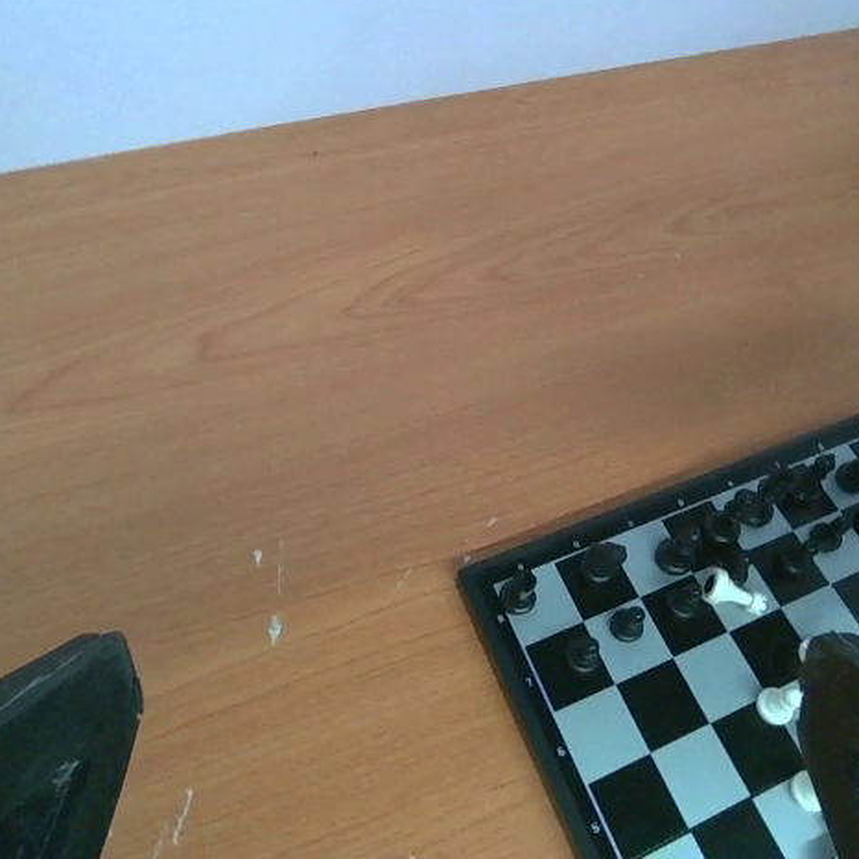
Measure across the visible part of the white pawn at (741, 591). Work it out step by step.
True span ≈ 2.9 cm
Opposite edges: (704, 584), (765, 597)
Apparent span = √((765 − 704)² + (597 − 584)²) = 62 px
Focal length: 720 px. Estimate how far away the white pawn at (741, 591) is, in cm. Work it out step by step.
Depth = focal length × true span / apparent span = 720 × 2.9 / 62 = 33.7 cm
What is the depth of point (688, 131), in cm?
58.0
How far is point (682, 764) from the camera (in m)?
0.312
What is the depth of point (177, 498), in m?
0.381
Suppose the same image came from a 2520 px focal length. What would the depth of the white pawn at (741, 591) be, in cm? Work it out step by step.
Depth = focal length × true span / apparent span = 2520 × 2.9 / 62 = 117.9 cm
